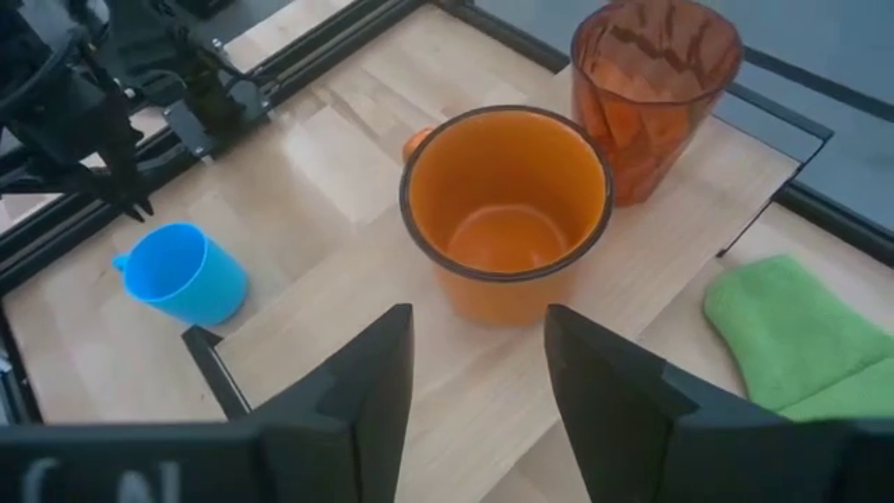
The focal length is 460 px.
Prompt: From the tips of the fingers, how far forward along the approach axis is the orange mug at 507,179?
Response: Approx. 8.1 in.

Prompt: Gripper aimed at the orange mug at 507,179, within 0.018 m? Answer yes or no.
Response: No.

